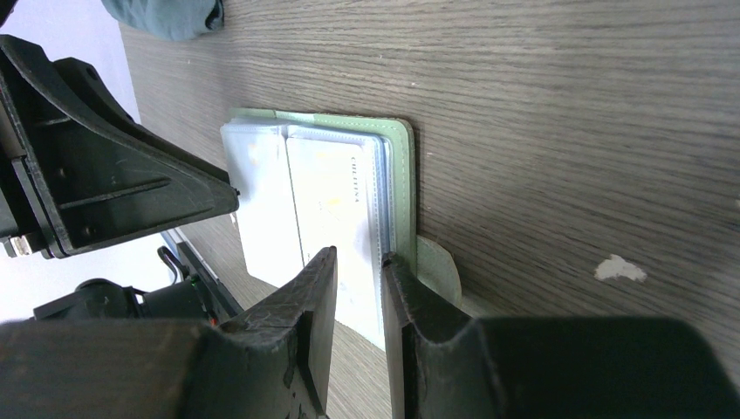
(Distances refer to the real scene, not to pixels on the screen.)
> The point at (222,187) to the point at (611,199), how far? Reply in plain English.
approx 6.8 in
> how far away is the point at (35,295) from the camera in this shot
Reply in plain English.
The depth is 22.6 in.
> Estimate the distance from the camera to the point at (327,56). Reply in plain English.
About 6.2 in from the camera.
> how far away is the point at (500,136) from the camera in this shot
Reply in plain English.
Depth: 4.1 in.
